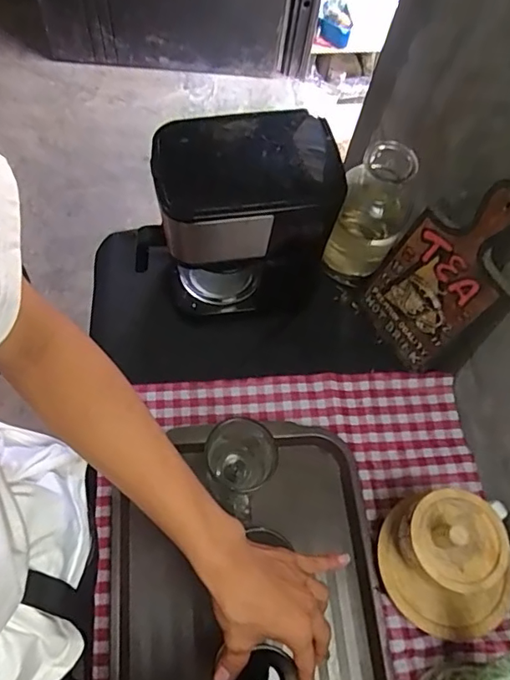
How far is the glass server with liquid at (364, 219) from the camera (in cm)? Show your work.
Edges: (392, 140), (351, 282)
Actual size ≈ 19.6 cm
Size in the image = sqrt((392 - 351)^2 + (282 - 140)^2) = 148 px
Focal length ≈ 520 px
Depth = focal length * actual size / size in the image = 520 * 19.6 / 148 = 68.9 cm
